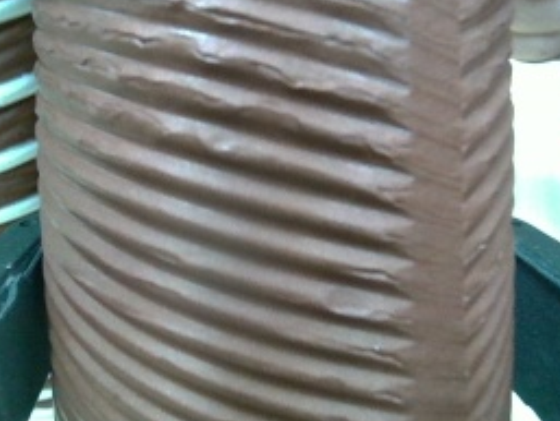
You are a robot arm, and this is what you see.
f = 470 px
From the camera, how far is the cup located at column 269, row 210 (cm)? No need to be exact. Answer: About 5 centimeters from the camera.
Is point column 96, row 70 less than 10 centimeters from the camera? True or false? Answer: True
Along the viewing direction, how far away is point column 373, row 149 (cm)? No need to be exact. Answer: It's 5 centimeters away.
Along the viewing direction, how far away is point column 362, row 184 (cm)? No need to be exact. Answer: 5 centimeters, roughly.
